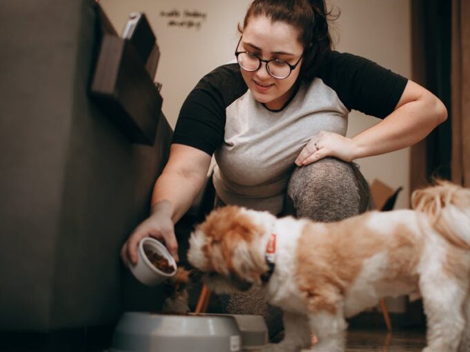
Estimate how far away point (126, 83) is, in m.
1.15
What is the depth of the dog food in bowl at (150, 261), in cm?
124.0
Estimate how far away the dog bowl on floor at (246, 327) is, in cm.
140.3
